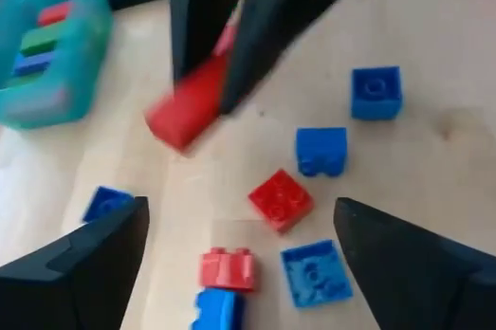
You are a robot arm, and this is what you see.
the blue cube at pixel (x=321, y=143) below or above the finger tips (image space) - Above
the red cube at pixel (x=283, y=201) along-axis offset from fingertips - 8.5 centimeters
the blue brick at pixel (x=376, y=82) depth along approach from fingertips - 13.0 centimeters
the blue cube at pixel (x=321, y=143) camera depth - 20.0 centimeters
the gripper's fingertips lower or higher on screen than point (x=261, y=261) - Higher
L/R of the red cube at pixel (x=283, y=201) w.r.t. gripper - Right
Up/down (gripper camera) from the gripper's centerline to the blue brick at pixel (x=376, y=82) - Up
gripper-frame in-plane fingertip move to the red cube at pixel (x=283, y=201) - 3.6 centimeters right / 3.8 centimeters down
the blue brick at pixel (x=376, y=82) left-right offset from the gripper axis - 10.7 centimeters right
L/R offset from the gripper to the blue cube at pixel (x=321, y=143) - 6.0 centimeters right
